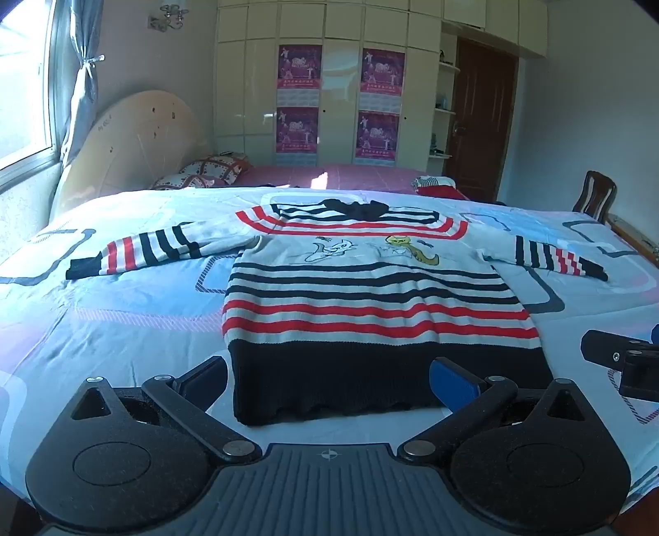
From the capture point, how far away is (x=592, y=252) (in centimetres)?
62.9

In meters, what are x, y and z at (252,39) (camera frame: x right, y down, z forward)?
(-0.691, -2.205, 2.046)

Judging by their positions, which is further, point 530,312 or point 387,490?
point 530,312

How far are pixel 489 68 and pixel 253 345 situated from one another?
3.882 meters

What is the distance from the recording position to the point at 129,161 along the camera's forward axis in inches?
49.72

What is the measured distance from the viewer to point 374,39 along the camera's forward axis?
209.5cm

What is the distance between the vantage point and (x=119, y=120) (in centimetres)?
109.1

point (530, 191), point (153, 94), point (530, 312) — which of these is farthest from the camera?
point (530, 191)

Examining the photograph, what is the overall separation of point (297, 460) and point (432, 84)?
315.1 cm

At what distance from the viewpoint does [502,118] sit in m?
2.896

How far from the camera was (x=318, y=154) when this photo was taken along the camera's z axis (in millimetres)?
2743

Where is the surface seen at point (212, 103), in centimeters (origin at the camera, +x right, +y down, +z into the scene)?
(-108.1, -169.4, 235.9)

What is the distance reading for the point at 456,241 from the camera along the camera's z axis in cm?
59.9

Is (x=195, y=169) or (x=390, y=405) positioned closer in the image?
(x=390, y=405)

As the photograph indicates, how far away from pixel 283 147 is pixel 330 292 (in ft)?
8.682

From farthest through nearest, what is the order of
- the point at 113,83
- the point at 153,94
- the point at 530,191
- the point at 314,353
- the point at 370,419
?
the point at 530,191 → the point at 153,94 → the point at 113,83 → the point at 314,353 → the point at 370,419

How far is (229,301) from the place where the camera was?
395mm

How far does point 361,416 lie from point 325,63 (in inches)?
113.31

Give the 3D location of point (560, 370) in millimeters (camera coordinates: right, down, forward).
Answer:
(301, 108, 313)

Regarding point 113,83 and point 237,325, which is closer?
point 237,325

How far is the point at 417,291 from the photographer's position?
43.8 centimetres

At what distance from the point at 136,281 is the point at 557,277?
0.788 metres

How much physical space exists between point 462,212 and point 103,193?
1453 mm
